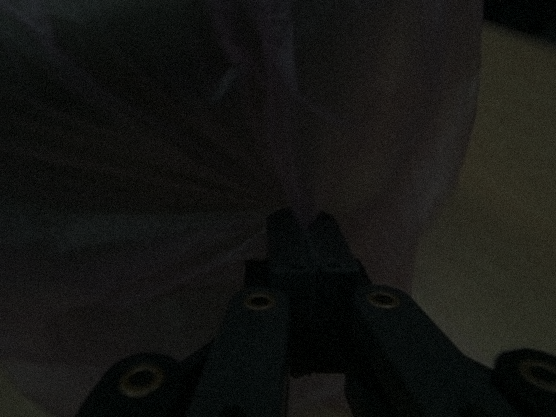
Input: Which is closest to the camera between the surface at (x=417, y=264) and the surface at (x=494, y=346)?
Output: The surface at (x=494, y=346)
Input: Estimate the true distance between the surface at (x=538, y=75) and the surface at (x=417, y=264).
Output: Roughly 27.7 cm
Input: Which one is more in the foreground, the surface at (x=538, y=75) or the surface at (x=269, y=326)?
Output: The surface at (x=269, y=326)
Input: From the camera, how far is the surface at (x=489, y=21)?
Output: Roughly 146.8 cm
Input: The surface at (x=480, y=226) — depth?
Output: Roughly 26.7 cm
